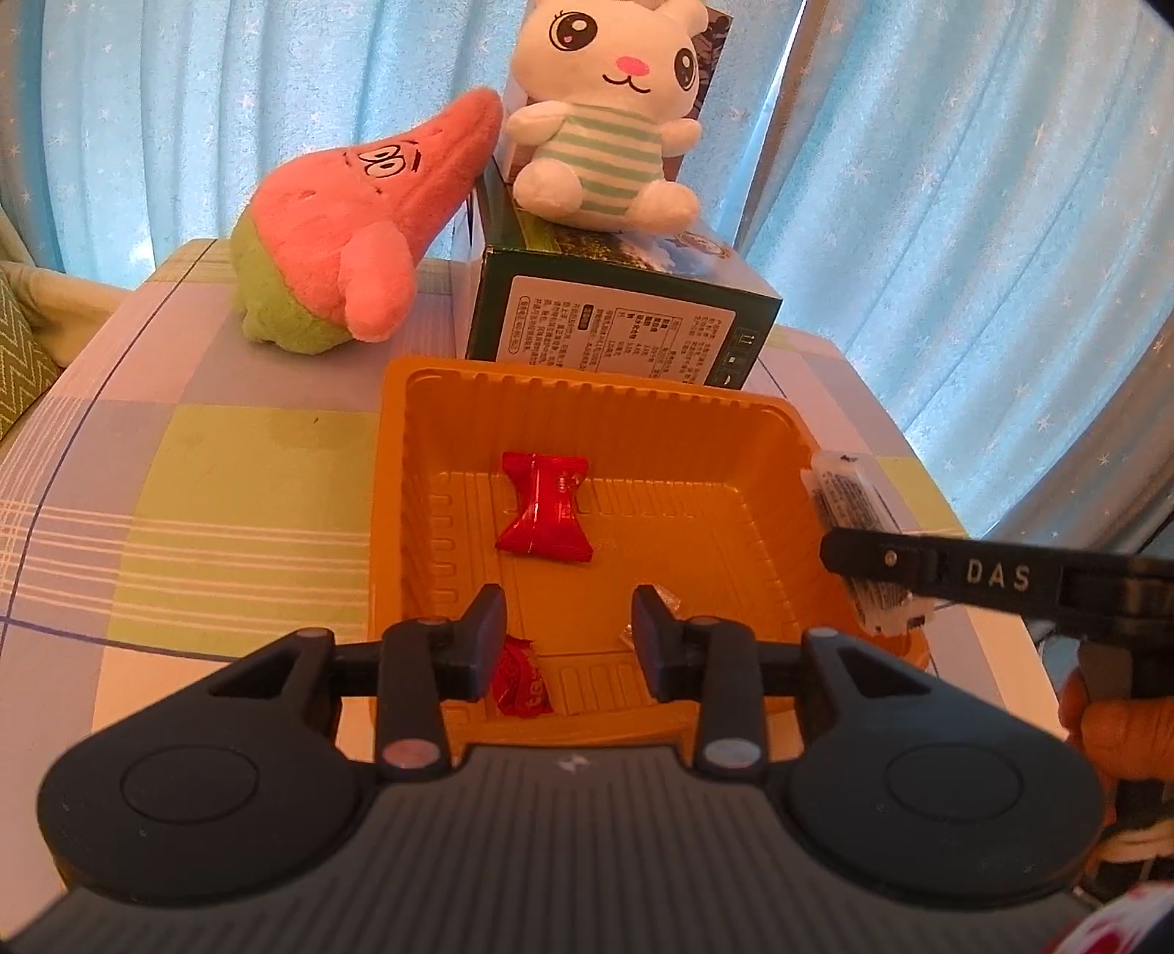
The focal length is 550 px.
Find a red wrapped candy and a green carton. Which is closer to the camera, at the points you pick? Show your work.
Red wrapped candy: pixel (544, 507), depth ≈ 28.6 cm
Green carton: pixel (624, 323), depth ≈ 33.4 cm
Depths: 28.6 < 33.4
Closer: red wrapped candy
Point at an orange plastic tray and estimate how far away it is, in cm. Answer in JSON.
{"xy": [778, 448], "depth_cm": 35.5}
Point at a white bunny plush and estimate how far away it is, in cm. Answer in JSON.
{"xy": [609, 118], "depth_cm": 27.0}
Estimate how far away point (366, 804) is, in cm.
5.0
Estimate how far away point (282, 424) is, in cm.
31.5
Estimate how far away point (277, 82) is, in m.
0.475
